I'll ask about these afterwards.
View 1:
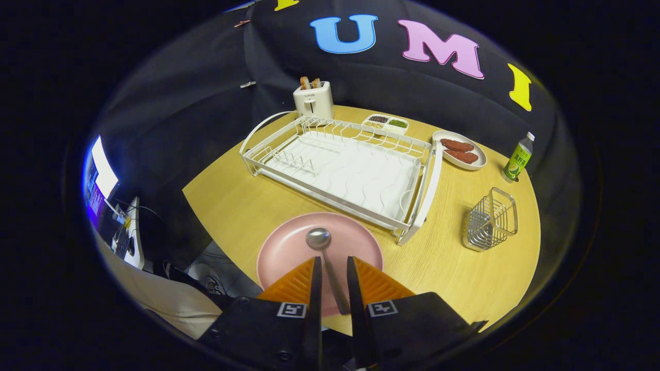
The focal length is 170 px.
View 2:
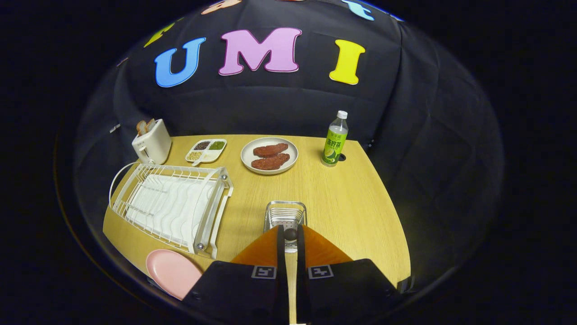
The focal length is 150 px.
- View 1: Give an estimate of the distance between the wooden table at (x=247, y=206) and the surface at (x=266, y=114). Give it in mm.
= 798
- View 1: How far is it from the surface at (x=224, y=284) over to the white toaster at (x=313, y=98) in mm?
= 1264
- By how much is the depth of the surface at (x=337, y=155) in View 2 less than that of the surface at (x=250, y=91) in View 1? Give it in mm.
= 254
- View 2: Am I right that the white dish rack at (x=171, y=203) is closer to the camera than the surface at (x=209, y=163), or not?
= yes
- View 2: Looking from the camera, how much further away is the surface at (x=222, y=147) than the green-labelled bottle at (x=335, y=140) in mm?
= 100
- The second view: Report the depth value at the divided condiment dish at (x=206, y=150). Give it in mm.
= 507
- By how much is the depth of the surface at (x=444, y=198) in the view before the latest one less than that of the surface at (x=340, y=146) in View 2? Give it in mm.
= 117
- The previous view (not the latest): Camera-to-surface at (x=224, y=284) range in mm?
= 767
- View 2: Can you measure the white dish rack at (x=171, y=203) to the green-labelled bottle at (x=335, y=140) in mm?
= 540
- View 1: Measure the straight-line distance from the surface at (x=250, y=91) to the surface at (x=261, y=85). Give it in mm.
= 75
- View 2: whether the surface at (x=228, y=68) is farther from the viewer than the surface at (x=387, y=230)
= yes
